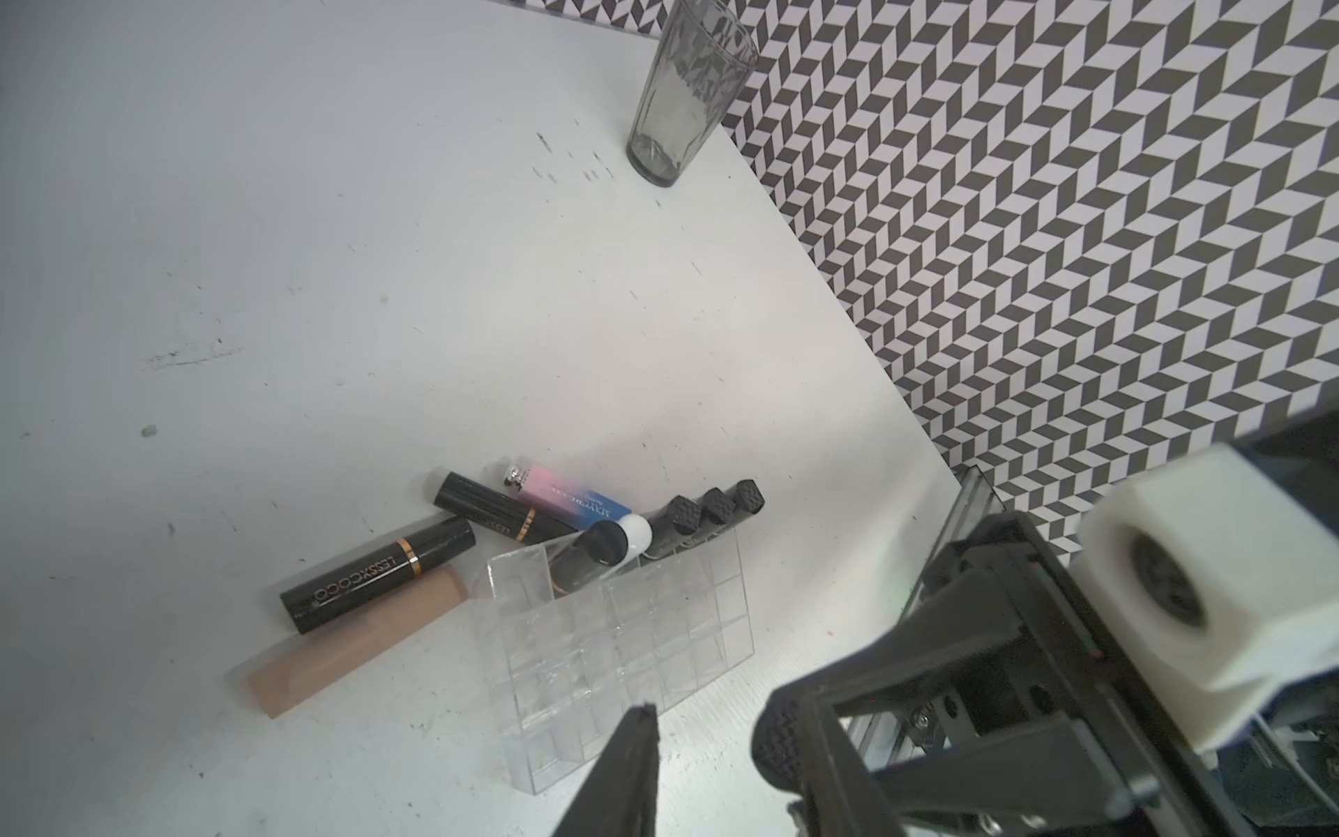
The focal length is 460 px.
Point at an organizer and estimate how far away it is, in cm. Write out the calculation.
Position in the image: (634, 640)
Edge pixels: (487, 681), (747, 615)
Size in the image = √((747 − 487)² + (681 − 615)²) = 268 px
Real size ≈ 18.6 cm
Distance from the camera = focal length × real size / size in the image = 460 × 18.6 / 268 = 31.9 cm
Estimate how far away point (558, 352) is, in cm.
36.6
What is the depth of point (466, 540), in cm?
26.3
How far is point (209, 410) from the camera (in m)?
0.234
